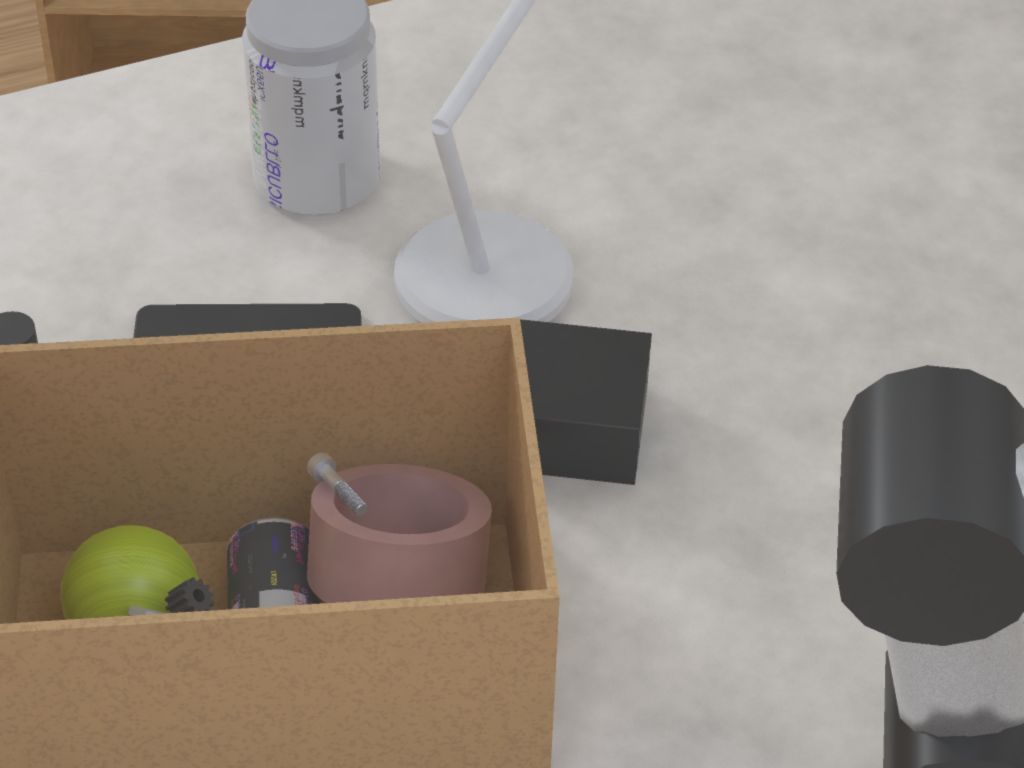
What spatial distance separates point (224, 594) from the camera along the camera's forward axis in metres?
1.320

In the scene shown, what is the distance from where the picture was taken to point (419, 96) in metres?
1.658

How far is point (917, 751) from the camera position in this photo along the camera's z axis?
1055 mm

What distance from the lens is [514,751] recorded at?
119.7 centimetres

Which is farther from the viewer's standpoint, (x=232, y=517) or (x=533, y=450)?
(x=232, y=517)

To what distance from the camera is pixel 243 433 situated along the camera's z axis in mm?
1285

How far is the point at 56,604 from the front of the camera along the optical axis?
131.3cm

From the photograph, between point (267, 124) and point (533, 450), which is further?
point (267, 124)

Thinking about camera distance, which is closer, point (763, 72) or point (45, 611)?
point (45, 611)

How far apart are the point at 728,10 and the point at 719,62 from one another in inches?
2.64

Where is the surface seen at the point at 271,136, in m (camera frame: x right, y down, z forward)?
(-0.162, -0.166, 1.516)

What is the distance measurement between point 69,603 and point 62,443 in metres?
0.093

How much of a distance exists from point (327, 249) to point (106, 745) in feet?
1.567

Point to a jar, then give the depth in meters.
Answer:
(312,103), 1.487 meters

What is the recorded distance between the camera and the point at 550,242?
4.989 ft

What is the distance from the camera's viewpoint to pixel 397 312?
4.908ft

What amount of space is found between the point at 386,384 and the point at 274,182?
1.062ft

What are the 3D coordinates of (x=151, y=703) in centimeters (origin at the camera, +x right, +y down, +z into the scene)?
(-18.2, 16.1, 113.7)

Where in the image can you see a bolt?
(327, 473)
